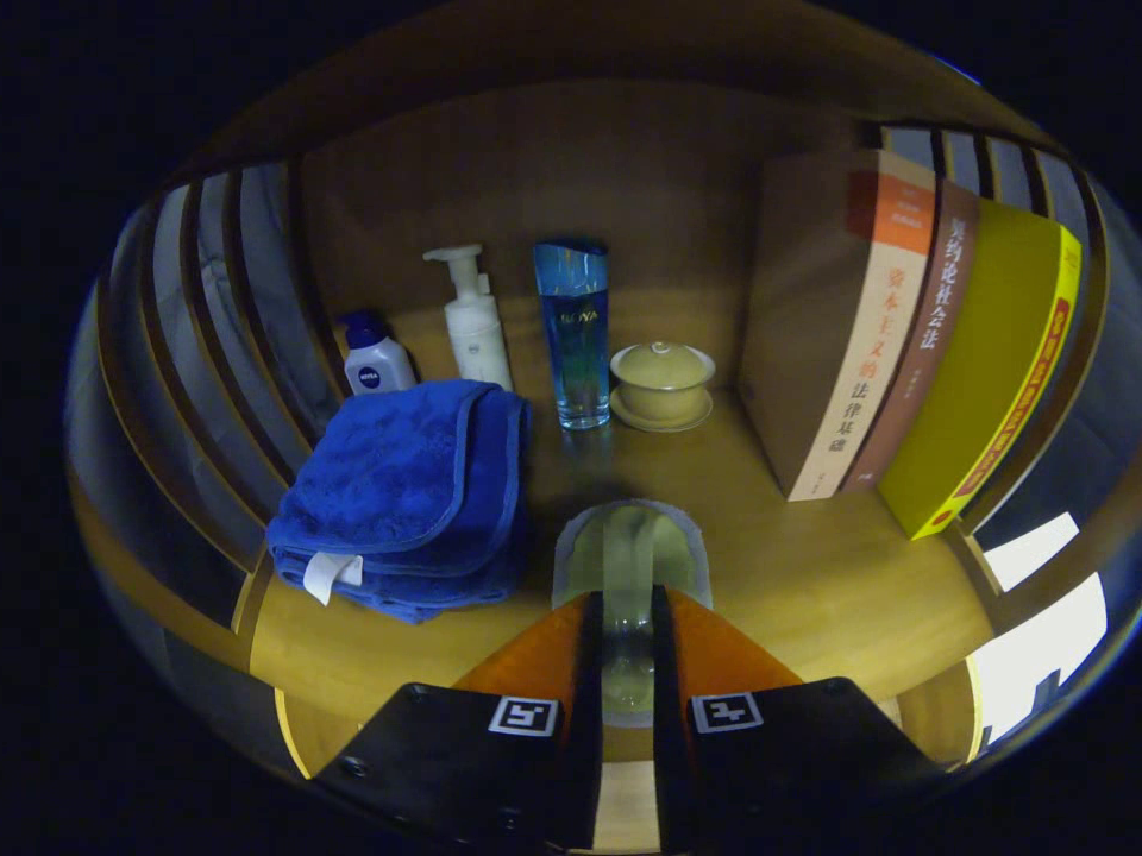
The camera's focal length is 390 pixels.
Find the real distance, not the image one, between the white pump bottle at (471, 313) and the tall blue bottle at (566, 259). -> 98 millimetres.
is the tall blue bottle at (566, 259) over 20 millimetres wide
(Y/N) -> Y.
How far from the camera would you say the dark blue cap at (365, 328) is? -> 272 millimetres.
